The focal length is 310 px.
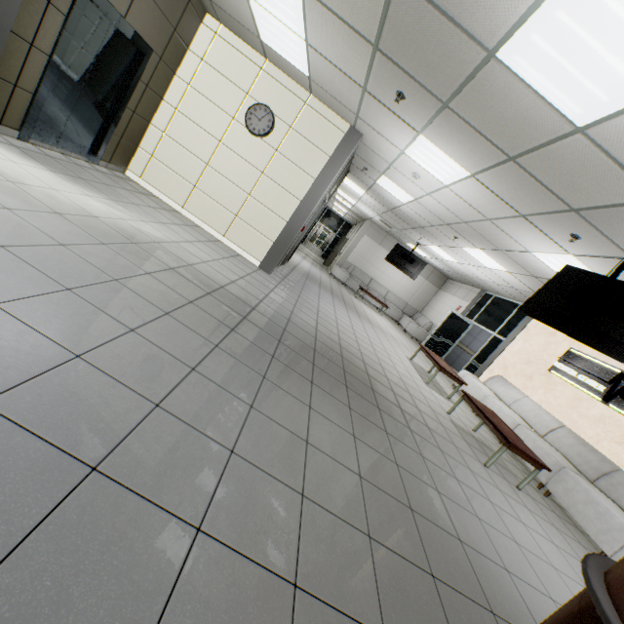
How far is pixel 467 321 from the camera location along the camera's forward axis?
1166cm

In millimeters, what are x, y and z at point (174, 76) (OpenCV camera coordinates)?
(-2600, -4437, 5879)

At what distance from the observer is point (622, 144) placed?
254 centimetres

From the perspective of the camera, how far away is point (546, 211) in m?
4.18

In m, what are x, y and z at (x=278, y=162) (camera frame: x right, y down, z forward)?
(-0.67, -2.96, 6.18)

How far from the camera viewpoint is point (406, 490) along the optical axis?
264 cm

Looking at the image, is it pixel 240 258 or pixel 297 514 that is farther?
pixel 240 258

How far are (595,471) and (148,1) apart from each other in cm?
1020

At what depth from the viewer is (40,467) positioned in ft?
3.83

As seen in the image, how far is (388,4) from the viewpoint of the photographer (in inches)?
111

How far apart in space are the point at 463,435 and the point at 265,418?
14.5 feet

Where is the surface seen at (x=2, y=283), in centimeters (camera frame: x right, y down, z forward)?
(-181, -17, 182)

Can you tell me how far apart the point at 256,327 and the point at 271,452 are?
6.16 ft

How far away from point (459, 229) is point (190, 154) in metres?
6.12

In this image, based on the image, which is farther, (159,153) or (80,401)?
(159,153)

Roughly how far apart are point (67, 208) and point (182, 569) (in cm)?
358

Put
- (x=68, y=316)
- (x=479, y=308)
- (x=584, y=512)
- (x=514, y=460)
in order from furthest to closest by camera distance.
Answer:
1. (x=479, y=308)
2. (x=514, y=460)
3. (x=584, y=512)
4. (x=68, y=316)

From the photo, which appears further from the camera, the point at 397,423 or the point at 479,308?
the point at 479,308

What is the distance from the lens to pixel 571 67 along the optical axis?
2.25 metres

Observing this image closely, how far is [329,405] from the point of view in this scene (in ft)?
10.2

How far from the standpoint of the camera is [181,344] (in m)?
2.42

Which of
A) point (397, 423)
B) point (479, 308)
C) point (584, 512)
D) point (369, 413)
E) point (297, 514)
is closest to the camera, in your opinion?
point (297, 514)

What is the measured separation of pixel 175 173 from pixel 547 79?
608 centimetres
